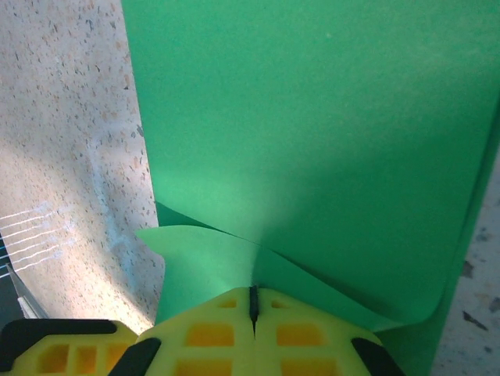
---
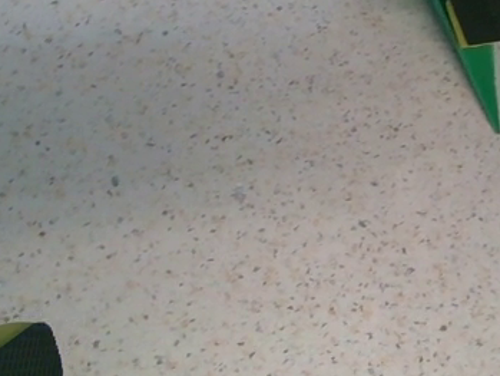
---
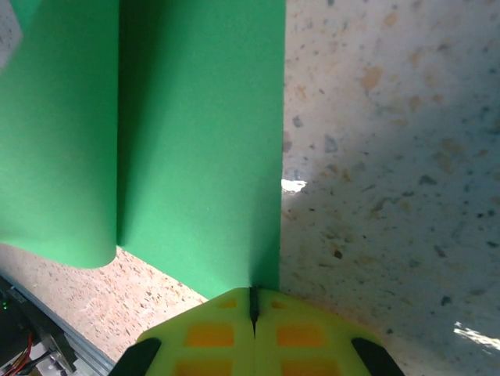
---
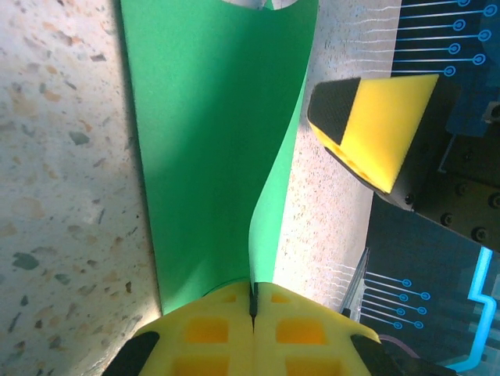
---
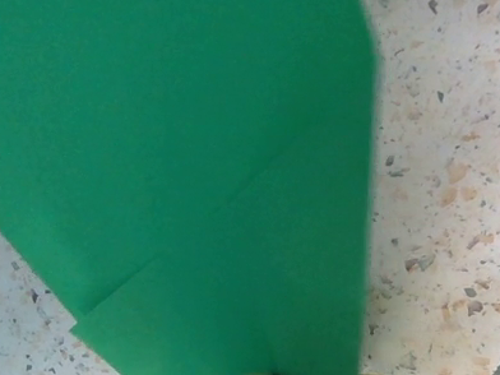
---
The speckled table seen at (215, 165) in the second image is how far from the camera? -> The speckled table seen at (215, 165) in the second image sits about 12.1 in away.
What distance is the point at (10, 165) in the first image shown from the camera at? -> Estimated at 11.5 in.
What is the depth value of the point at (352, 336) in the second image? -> It's 11.7 in away.
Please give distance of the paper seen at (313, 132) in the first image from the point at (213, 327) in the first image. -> Straight line: 1.9 in.
